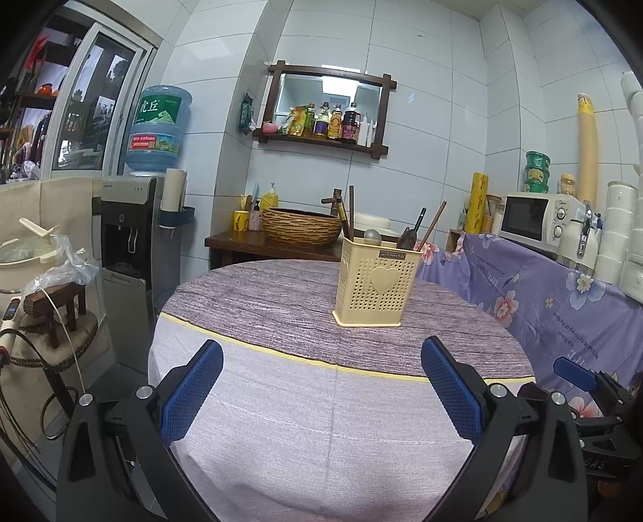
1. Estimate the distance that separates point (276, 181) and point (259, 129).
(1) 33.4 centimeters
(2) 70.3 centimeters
(1)
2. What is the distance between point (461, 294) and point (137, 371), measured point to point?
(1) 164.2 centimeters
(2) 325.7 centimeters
(1)
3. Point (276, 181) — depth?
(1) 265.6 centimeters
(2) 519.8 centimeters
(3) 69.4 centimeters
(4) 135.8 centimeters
(4)
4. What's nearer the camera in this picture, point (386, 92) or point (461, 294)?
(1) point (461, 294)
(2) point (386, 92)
(1)
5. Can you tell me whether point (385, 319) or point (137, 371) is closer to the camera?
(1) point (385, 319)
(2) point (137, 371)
(1)
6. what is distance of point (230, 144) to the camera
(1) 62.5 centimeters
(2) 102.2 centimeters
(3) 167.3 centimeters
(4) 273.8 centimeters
(2)
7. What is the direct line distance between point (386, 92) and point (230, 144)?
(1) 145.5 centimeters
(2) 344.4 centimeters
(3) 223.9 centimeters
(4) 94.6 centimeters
(4)
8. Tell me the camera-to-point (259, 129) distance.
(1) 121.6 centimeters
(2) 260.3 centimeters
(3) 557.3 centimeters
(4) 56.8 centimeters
(1)
